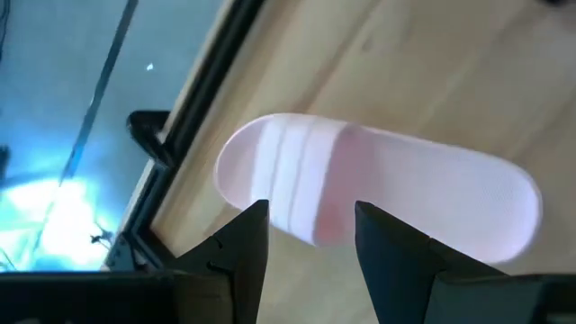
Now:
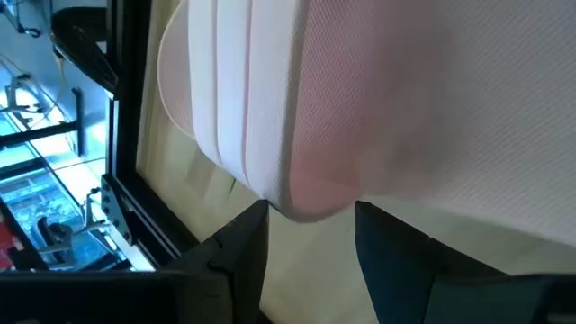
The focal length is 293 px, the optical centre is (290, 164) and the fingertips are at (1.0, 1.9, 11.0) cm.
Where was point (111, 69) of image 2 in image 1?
[166, 153]
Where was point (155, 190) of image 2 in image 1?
[168, 246]
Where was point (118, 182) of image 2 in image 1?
[137, 238]
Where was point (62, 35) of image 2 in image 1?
[135, 128]
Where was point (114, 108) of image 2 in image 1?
[159, 175]
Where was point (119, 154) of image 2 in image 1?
[145, 214]
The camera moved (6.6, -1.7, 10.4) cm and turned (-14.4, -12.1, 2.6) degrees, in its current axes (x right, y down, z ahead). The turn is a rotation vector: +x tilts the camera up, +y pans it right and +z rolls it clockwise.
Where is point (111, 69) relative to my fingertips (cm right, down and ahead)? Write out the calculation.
In image 1: (166, 153)
Lens distortion: small
Without the rotation = (166, 153) rotated by (14.4, 12.1, -2.6) degrees = (229, 84)
Disparity in x = 229 − 111 = 118 px
Pixels from centre = 229 − 290 = -61 px
Depth = (focal length × move right − pixels from centre × move ahead) / disparity = (293 × 6.6 − (-61) × 10.4) / 118 = (1933.8 − (-634.4)) / 118 = 2568.2 / 118 = 21.8 cm
Right of the camera ≈ -13.6 cm
Down from the camera ≈ -7.1 cm
From the fingertips = (right, down, depth) − fingertips = (-13.6, -7.1, 21.8) − (1.0, 1.9, 11.0) = (-14.6, -9.0, 10.8) cm
Is that point where the fingertips would close? no
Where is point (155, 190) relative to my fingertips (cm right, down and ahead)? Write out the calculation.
In image 1: (168, 246)
Lens distortion: small
Without the rotation = (168, 246) rotated by (14.4, 12.1, -2.6) degrees = (241, 171)
Disparity in x = 241 − 155 = 86 px
Pixels from centre = 241 − 290 = -49 px
Depth = (focal length × move right − pixels from centre × move ahead) / disparity = (293 × 6.6 − (-49) × 10.4) / 86 = (1933.8 − (-509.6)) / 86 = 2443.4 / 86 = 28.4 cm
Right of the camera = (x − centre x) × depth / focal length = (155 − 290) × 28.4 / 293 = -13.1 cm
Down from the camera = (y − centre y) × depth / focal length = (190 − 164) × 28.4 / 293 = 2.5 cm
From the fingertips = (right, down, depth) − fingertips = (-13.1, 2.5, 28.4) − (1.0, 1.9, 11.0) = (-14.1, 0.6, 17.4) cm
Is that point where the fingertips would close? no
